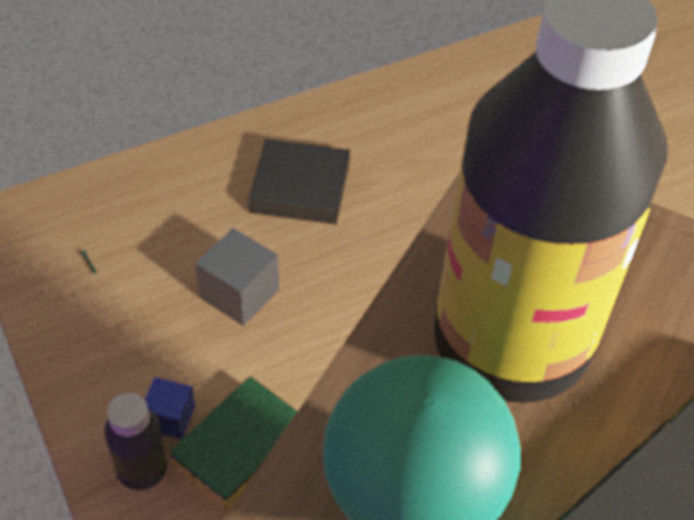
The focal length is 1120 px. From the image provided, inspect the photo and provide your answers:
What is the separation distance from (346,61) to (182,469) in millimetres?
1748

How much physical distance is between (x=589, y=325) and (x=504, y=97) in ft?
0.299

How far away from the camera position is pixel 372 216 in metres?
1.072

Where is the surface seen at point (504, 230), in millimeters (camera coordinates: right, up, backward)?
(48, 9, -342)

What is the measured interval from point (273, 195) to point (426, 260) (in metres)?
0.618

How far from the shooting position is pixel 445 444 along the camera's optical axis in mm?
329

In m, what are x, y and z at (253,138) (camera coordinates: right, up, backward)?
(-0.094, 0.123, -1.132)

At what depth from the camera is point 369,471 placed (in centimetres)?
33.3

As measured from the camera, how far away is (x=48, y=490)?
72.24 inches

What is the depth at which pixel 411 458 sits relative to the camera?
328mm

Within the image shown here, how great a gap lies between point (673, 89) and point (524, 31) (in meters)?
0.171

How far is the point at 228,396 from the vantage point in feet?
2.991

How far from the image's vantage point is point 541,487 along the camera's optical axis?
0.388 m

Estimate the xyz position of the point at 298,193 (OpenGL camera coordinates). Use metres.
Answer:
(-0.046, 0.063, -1.057)

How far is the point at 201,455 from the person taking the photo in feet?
2.877

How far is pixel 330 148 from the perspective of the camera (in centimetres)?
109.5
